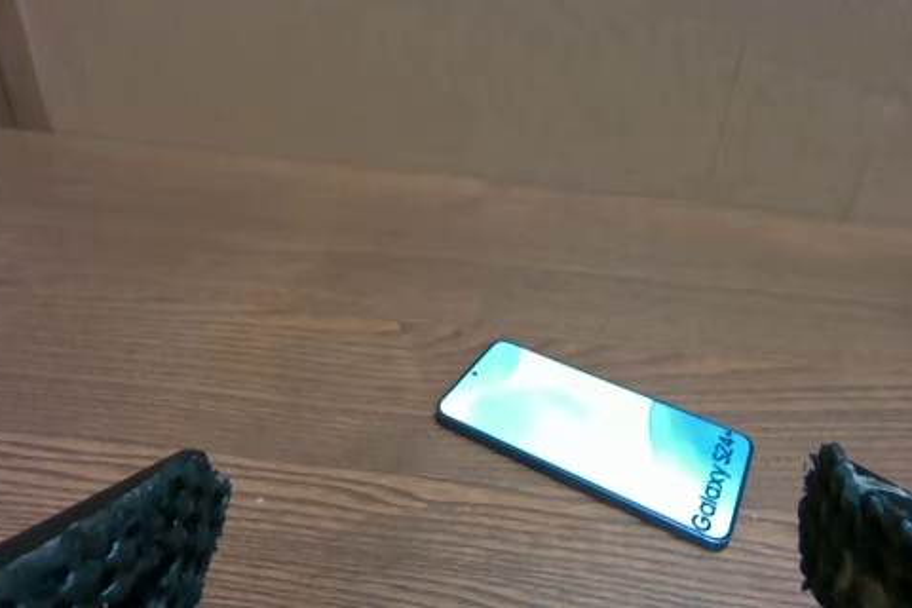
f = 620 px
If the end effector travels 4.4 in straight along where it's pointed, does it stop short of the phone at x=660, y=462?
Yes.

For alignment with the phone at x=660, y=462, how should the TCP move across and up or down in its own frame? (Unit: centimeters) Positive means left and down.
(-7.1, 15.4)

